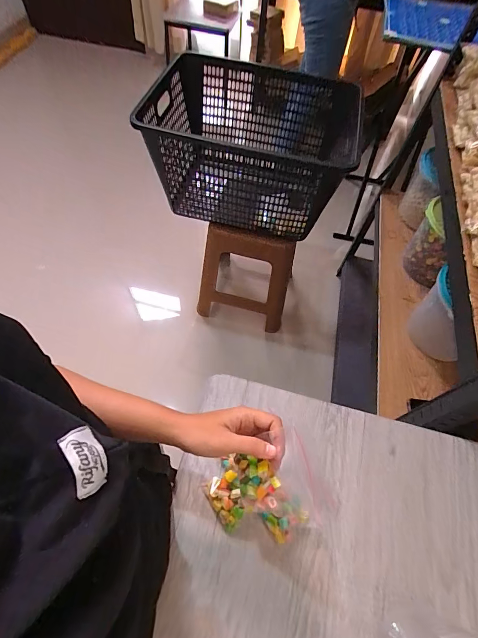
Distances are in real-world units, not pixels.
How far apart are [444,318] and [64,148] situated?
4.798 ft

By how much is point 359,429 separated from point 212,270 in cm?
87.0

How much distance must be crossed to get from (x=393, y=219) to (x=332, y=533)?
3.446ft

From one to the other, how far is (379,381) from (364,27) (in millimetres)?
1984

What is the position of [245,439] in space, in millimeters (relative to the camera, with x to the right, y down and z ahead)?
(6, 118, 333)

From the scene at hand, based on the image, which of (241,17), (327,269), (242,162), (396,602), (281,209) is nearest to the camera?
(396,602)

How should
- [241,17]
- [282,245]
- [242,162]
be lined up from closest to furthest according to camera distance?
1. [242,162]
2. [282,245]
3. [241,17]

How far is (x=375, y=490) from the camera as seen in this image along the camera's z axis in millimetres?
469

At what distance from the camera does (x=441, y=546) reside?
0.441 metres

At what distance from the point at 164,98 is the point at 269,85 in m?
0.322

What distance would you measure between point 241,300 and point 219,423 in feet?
3.352

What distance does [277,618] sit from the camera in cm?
39.5

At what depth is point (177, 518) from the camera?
0.440 meters

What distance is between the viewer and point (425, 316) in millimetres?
887

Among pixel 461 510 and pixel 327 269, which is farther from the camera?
pixel 327 269

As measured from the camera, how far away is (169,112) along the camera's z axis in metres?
1.019

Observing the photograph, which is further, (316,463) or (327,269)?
(327,269)

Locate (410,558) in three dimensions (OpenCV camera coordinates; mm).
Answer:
(218, 305, 432)

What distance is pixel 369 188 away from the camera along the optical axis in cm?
188.6

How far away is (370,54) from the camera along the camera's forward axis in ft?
6.889

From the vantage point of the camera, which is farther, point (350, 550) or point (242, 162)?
point (242, 162)

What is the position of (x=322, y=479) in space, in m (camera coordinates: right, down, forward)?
(0.114, 0.220, 0.467)

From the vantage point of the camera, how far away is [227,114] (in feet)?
3.762
